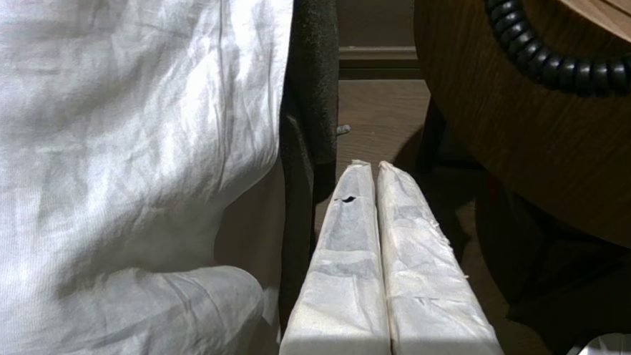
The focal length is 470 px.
the spot at (604, 212) vs the spot at (142, 154) nearer = The spot at (142, 154)
farther from camera (the spot at (602, 340) vs the spot at (486, 223)) = The spot at (486, 223)
range the spot at (486, 223) to the spot at (602, 340) = 33.0 centimetres
